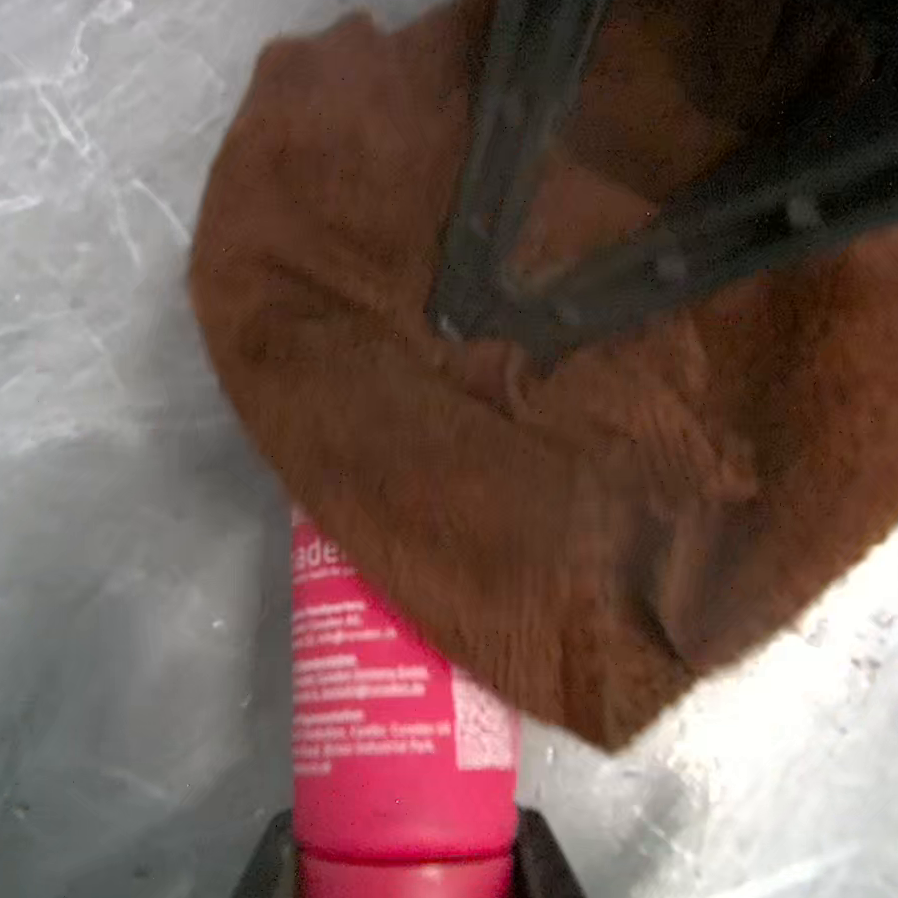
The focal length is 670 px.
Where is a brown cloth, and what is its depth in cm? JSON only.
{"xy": [601, 521], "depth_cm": 10.4}
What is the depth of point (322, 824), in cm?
8.5
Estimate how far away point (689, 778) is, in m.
0.108
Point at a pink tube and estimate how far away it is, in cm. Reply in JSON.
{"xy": [401, 733], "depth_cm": 8.6}
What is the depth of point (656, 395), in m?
0.108
